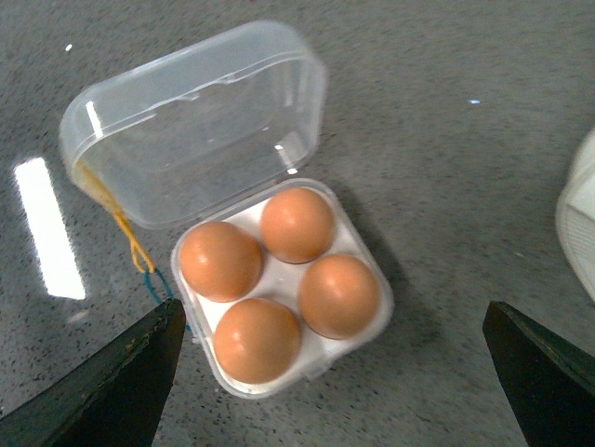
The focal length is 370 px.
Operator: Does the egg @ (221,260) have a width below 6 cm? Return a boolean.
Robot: True
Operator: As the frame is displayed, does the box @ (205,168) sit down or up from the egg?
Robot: Up
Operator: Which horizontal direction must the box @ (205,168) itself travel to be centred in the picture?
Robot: Right
